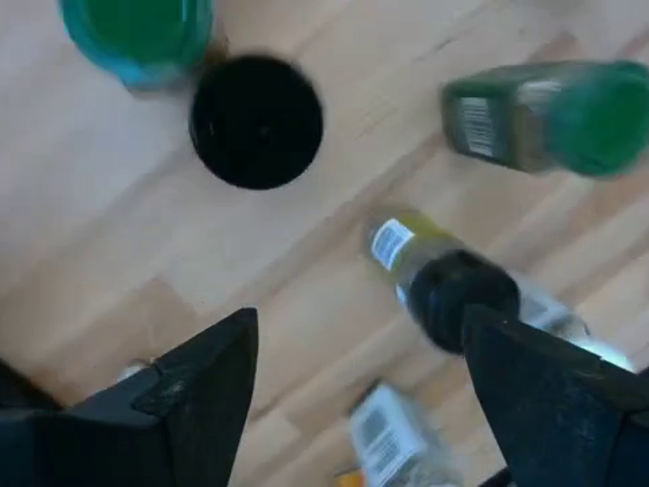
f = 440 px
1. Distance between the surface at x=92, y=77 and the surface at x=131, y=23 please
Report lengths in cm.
11.9 cm
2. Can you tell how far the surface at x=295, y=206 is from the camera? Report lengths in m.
0.267 m
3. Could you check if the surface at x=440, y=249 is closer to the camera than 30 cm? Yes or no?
yes
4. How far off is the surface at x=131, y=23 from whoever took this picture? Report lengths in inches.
5.0 in
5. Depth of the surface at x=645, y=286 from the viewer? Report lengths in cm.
33.7 cm
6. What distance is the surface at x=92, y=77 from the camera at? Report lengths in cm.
22.5 cm
